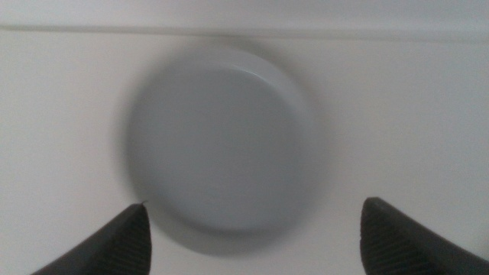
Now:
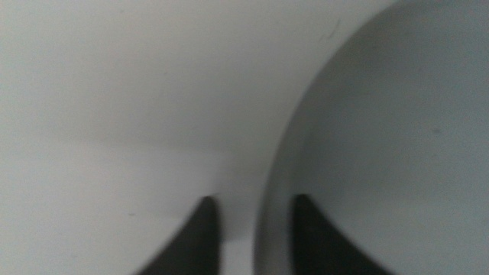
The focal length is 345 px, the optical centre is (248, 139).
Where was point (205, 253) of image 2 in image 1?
on the gripper
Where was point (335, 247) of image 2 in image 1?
on the gripper
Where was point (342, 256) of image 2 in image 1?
on the gripper
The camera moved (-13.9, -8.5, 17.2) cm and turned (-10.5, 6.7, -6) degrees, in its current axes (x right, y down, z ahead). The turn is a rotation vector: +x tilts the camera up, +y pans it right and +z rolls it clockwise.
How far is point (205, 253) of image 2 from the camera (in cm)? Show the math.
Match in image 1: it moves with the camera, so can't triangulate
Depth by eye: about 9.1 cm
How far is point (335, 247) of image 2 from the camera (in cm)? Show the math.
Match in image 1: it moves with the camera, so can't triangulate
Depth by eye: about 8.3 cm
